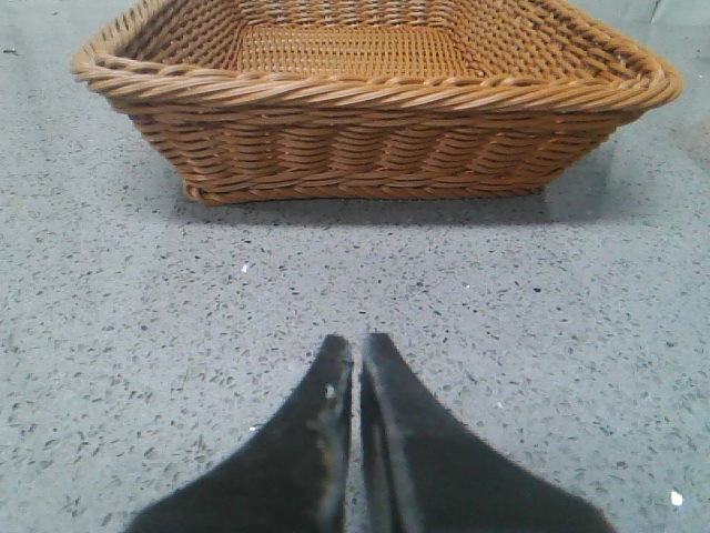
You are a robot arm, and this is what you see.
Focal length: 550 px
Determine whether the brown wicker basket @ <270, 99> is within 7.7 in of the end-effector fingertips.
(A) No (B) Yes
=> (B) Yes
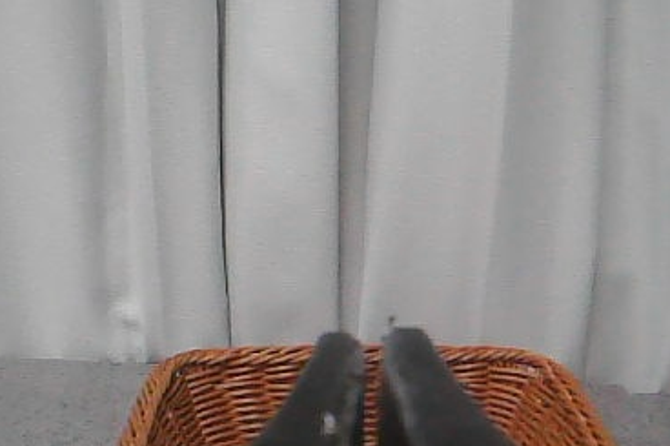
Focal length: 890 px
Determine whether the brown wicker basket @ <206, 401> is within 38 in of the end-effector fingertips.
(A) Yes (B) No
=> (A) Yes
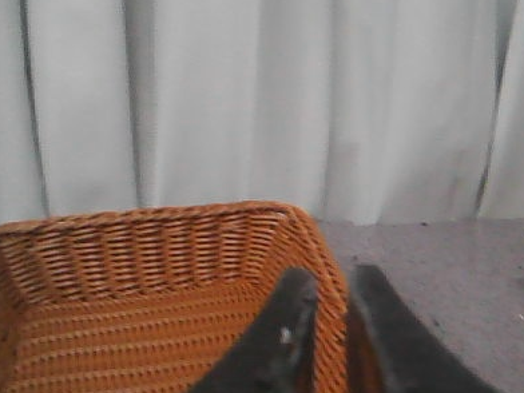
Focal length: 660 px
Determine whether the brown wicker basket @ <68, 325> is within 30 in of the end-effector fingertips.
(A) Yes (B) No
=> (A) Yes
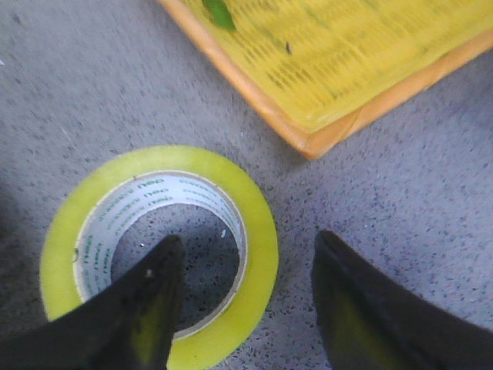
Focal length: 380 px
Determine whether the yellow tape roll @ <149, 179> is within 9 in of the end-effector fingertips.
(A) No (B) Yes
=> (B) Yes
